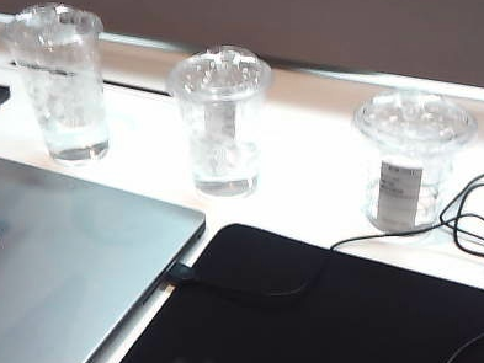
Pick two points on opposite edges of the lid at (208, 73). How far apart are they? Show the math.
Actual size ≈ 9.1 cm
Endpoints: (169, 75), (270, 71)
Size in pixels = √((270 - 169)² + (75 - 71)²) = 101 px
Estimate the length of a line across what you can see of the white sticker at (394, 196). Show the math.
Actual size ≈ 3.0 cm
Endpoints: (379, 195), (417, 199)
Size in pixels = √((417 - 379)² + (199 - 195)²) = 38 px
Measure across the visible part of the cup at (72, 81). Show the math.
Actual size ≈ 16.7 cm
Endpoints: (41, 4), (103, 155)
Size in pixels = √((103 - 41)² + (155 - 4)²) = 163 px
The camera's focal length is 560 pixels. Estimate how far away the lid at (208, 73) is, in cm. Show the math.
Distance from the camera = focal length × actual size / size in pixels = 560 × 9.1 / 101 = 50.5 cm
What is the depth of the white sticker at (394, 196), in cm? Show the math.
Distance from the camera = focal length × actual size / size in pixels = 560 × 3.0 / 38 = 44.2 cm
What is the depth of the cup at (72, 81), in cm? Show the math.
Distance from the camera = focal length × actual size / size in pixels = 560 × 16.7 / 163 = 57.4 cm
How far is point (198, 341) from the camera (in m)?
0.40
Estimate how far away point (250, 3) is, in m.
0.77
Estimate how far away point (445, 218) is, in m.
0.51
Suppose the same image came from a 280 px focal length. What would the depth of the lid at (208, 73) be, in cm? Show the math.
Distance from the camera = focal length × actual size / size in pixels = 280 × 9.1 / 101 = 25.2 cm
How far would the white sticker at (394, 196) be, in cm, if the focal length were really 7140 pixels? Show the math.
Distance from the camera = focal length × actual size / size in pixels = 7140 × 3.0 / 38 = 563.7 cm
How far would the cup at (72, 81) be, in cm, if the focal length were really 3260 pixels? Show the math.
Distance from the camera = focal length × actual size / size in pixels = 3260 × 16.7 / 163 = 334.0 cm
